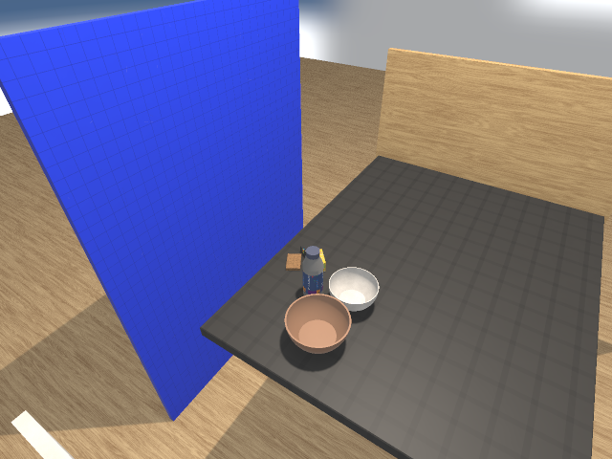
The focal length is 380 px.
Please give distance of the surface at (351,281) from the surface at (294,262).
15.7 centimeters.

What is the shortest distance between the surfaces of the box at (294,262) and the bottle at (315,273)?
5.2 centimeters.

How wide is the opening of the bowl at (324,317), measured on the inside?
12.6 centimeters.

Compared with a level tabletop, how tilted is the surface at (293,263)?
2°.

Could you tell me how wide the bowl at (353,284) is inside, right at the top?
10.7 centimeters.

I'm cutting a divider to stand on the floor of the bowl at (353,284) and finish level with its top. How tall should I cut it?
4.9 centimeters.

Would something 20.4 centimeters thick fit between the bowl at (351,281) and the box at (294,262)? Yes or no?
No.

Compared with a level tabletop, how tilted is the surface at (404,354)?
0°.

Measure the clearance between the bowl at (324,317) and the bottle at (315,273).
3.6 centimeters.

